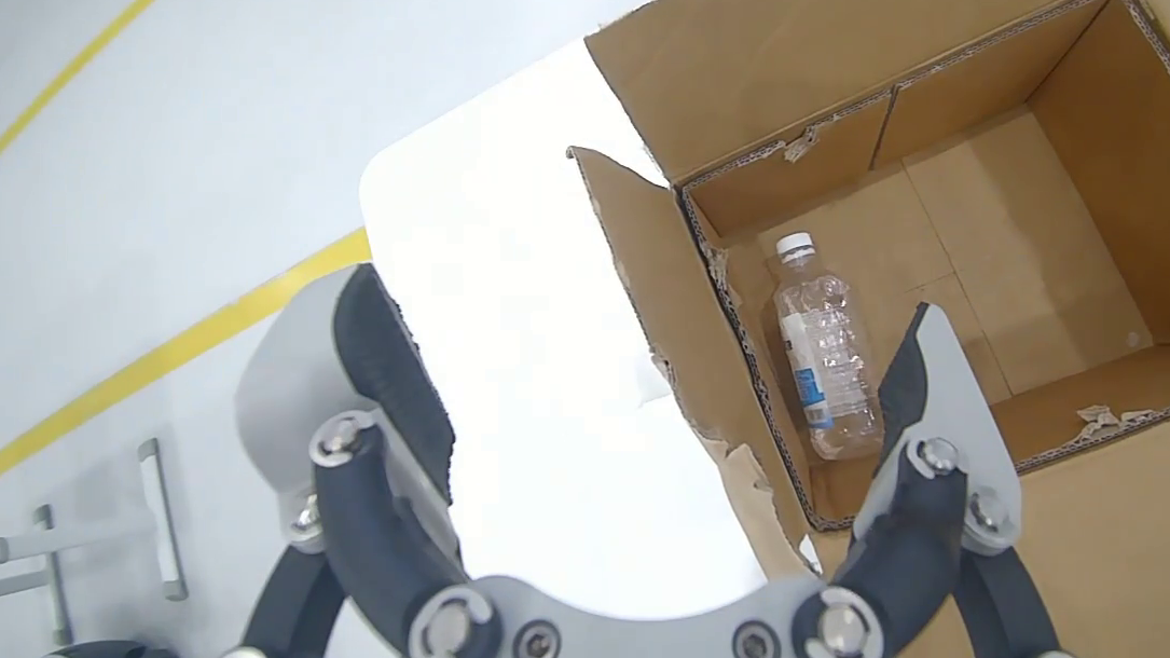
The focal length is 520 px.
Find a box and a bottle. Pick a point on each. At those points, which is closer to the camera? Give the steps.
Box: at (936, 78), depth ≈ 34.1 cm
Bottle: at (822, 331), depth ≈ 41.3 cm
Comparison: 34.1 < 41.3
Closer to the camera: box
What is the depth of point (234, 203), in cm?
152.3
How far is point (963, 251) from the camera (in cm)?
43.6
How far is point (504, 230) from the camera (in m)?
0.56
